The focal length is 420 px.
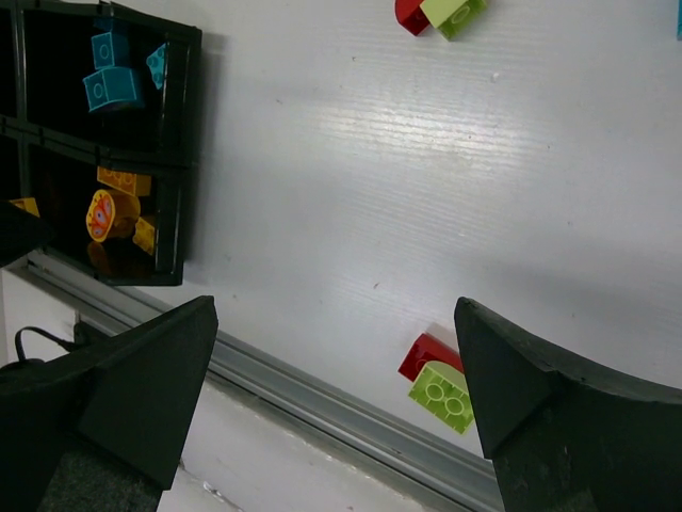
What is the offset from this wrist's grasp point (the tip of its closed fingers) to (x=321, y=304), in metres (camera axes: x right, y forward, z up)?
(-0.020, 0.228, -0.027)

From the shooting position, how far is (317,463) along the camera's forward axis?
1.332 ft

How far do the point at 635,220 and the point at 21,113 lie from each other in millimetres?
537

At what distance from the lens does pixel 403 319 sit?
34.2cm

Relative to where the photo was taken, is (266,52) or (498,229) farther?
(266,52)

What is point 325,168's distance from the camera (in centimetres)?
35.0

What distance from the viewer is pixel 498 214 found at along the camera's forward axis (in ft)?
0.958

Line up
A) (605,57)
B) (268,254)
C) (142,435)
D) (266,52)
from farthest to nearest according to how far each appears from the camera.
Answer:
(268,254)
(266,52)
(605,57)
(142,435)

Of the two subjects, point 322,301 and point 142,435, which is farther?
point 322,301

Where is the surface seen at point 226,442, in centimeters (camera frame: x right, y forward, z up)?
(-13.9, 46.5, -21.1)

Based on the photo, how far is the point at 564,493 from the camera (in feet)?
0.248

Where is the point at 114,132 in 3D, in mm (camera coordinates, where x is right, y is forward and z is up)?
(-260, 456, 132)

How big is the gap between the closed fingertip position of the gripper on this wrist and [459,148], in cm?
19.3

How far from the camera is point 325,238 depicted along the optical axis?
0.363 metres

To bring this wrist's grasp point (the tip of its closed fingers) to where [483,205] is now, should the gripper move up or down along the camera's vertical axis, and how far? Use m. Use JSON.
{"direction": "up", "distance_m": 0.053}

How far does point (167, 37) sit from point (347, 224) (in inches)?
8.55

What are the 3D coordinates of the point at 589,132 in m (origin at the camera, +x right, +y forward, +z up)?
(0.149, 0.258, 0.075)

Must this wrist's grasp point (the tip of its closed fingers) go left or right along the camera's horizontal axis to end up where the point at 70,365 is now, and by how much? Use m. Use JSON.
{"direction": "left", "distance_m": 0.051}

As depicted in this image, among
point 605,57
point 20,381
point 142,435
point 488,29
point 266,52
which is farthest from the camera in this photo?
point 266,52

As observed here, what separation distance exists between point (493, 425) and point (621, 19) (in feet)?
0.833

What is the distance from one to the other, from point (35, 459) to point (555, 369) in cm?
9.3

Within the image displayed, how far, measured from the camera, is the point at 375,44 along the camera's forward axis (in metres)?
0.312

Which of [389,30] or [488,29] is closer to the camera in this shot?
[488,29]

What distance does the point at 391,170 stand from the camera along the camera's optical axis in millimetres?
323

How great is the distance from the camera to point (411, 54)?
11.84 inches

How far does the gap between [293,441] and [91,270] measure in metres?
0.259

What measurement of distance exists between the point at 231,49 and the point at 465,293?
294 millimetres
